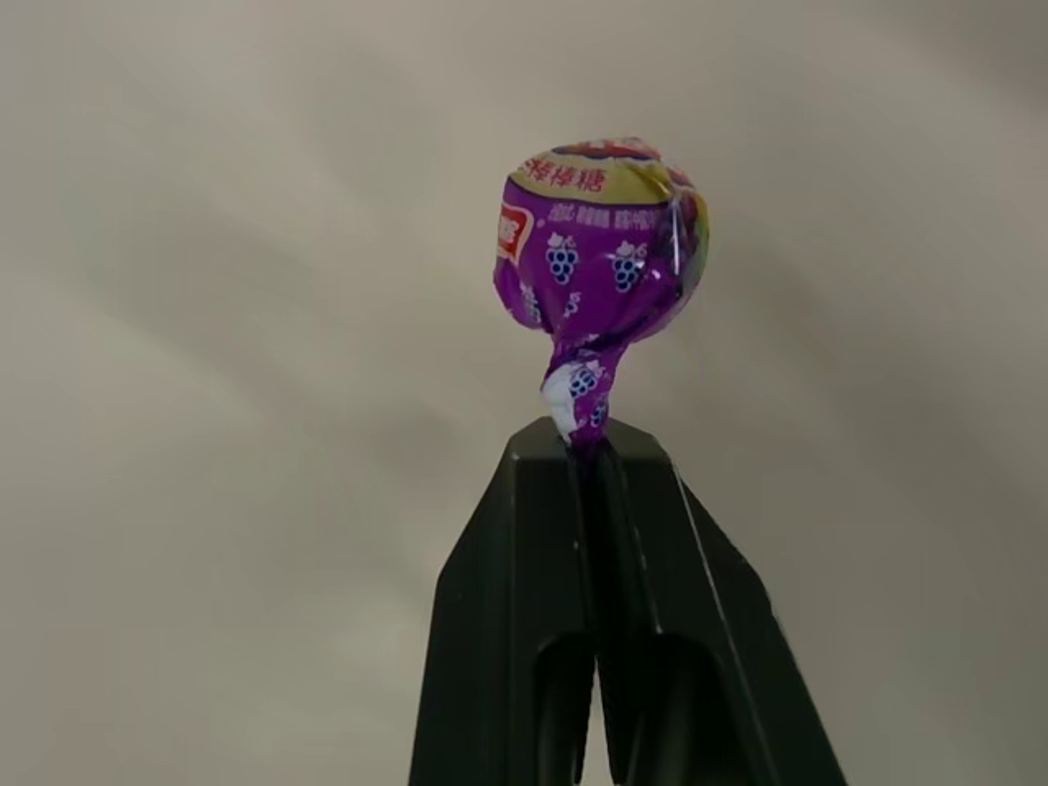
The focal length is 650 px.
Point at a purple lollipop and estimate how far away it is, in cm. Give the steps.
Location: (598, 246)
Edges: (497, 222), (661, 328)
Size in the image = sqrt((661 - 497)^2 + (328 - 222)^2) = 195 px
Actual size: about 2.6 cm
Distance = focal length * actual size / size in the image = 650 * 2.6 / 195 = 8.7 cm
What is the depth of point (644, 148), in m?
0.088
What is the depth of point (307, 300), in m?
0.124
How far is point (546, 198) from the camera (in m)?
0.085
